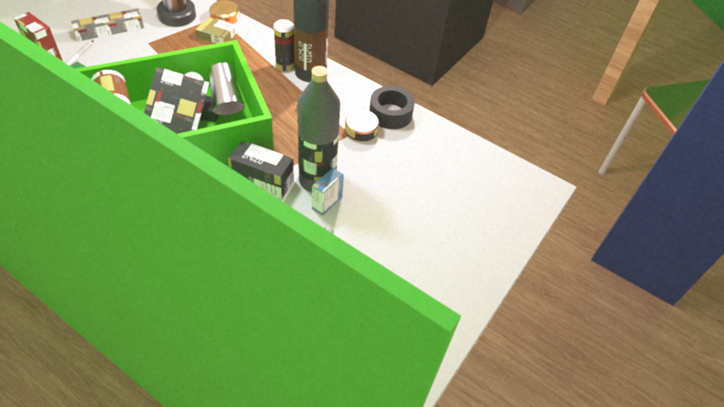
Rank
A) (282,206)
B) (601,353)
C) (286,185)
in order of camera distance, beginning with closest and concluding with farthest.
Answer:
(282,206)
(286,185)
(601,353)

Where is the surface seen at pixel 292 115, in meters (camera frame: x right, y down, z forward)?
(-0.176, -0.225, 1.489)

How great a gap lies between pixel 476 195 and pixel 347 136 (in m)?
0.35

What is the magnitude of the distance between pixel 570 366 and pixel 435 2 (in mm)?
1600

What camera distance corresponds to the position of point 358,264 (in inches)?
21.31

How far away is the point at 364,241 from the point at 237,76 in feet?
1.95

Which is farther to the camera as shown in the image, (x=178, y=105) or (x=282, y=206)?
(x=178, y=105)

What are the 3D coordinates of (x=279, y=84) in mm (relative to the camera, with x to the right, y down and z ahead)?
(-221, -318, 1561)

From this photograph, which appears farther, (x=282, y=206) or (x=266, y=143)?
(x=266, y=143)

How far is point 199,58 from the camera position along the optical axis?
1.46 metres

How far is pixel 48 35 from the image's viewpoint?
4.578 feet

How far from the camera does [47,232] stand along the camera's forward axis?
1253 millimetres

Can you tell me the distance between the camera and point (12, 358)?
6.143 feet

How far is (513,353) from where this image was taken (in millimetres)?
2010

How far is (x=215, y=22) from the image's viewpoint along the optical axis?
5.483 ft

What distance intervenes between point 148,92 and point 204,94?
0.607ft

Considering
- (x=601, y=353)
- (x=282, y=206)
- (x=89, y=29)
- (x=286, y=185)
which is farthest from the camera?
(x=601, y=353)

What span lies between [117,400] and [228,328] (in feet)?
3.80

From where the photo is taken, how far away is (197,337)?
103.4 cm

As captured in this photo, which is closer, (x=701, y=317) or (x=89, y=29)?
(x=89, y=29)

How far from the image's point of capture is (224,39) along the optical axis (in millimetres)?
1635

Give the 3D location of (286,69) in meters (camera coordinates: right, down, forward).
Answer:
(-0.204, -0.364, 1.583)

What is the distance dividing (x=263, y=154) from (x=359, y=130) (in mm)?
255
